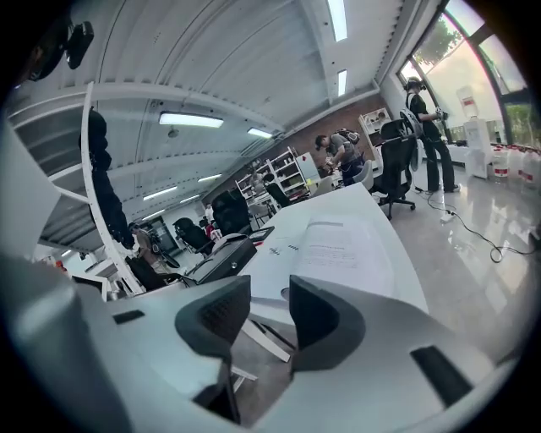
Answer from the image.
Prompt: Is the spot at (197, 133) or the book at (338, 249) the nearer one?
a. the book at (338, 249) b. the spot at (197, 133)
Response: a

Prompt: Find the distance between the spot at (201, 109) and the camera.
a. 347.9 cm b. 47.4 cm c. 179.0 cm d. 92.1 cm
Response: c

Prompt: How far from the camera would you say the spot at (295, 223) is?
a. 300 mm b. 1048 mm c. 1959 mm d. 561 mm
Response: d

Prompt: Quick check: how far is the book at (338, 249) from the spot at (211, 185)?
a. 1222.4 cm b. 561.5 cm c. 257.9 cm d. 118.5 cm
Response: b

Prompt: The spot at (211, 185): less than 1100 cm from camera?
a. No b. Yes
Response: b

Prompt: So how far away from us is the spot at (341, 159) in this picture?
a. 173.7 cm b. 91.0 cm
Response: a

